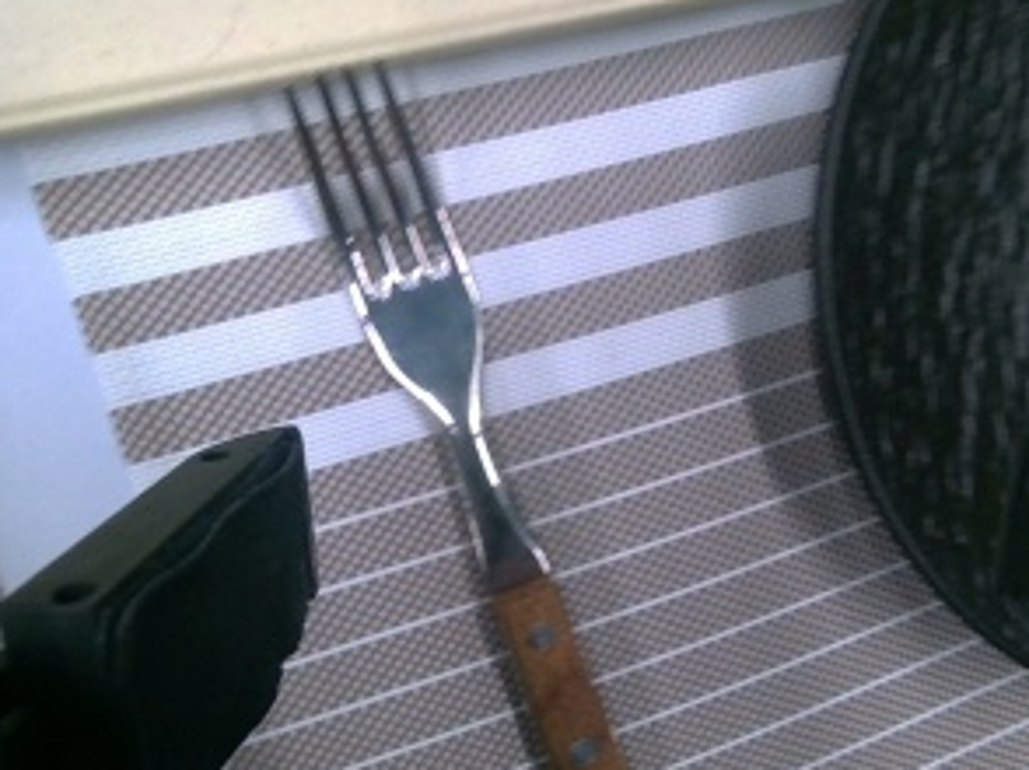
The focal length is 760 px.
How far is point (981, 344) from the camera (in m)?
0.17
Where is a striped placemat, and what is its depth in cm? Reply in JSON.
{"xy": [813, 698], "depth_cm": 18.1}
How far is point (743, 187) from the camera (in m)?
0.17
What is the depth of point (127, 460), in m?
0.15
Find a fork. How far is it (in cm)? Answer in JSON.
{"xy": [411, 288], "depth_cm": 15.7}
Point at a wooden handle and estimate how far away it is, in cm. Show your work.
Pixel: (586, 754)
Edges: (533, 719), (596, 697)
Span in the image = √((596 − 533)² + (719 − 697)²) = 67 px
True span ≈ 1.4 cm
Distance = focal length × true span / span in the image = 760 × 1.4 / 67 = 15.9 cm
